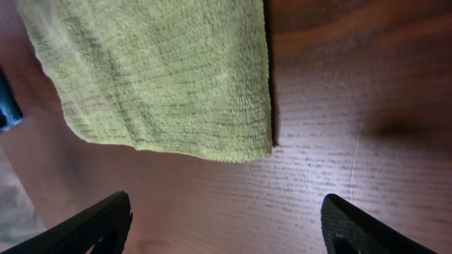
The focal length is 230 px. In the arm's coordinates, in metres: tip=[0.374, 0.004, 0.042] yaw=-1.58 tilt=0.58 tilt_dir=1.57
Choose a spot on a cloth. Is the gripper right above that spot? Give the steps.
Cloth: at (154, 63)
Where the gripper would land: (273, 153)
Offset right in the image ≈ -0.100 m
Offset up in the image ≈ 0.041 m
Image right, in the arm's axes = (cos(yaw), sin(yaw)) = (cos(-1.58), sin(-1.58)) = (-0.009, -1.000)
Image up, in the arm's axes = (-sin(yaw), cos(yaw)) = (1.000, -0.009)
Move = offset right × image right + offset up × image up = -0.100 × (-0.009, -1.000) + 0.041 × (1.000, -0.009) = (0.042, 0.100) m
Target = tip + move = (0.374, 0.004) + (0.042, 0.100) = (0.416, 0.104) m
Length of the move = √(0.042² + 0.100²) = 0.108 m
Lined up (within 0.02 m)? 0.108 ≥ 0.02, so no
